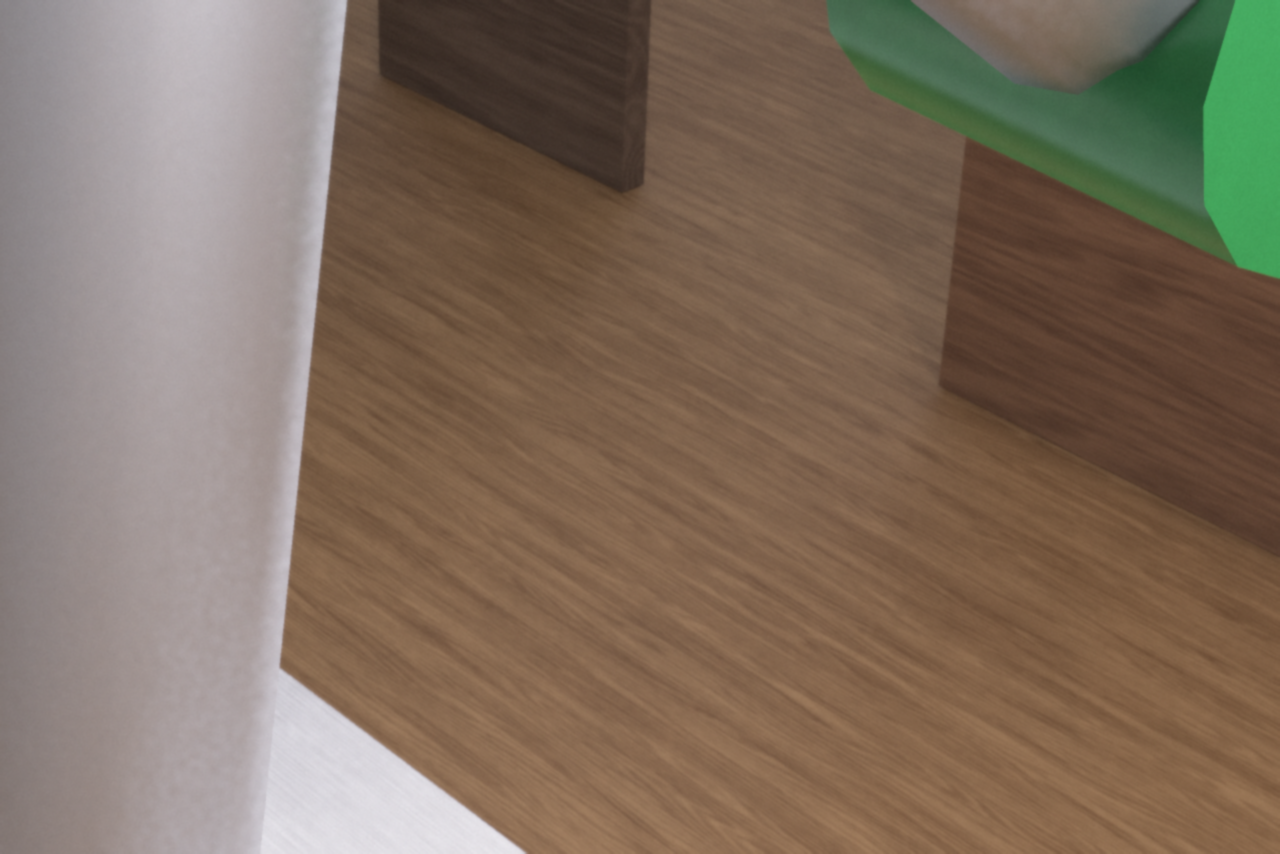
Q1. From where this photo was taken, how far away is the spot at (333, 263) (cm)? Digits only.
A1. 273

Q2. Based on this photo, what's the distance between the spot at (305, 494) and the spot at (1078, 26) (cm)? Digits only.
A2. 194

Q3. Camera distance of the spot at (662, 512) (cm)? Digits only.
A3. 232

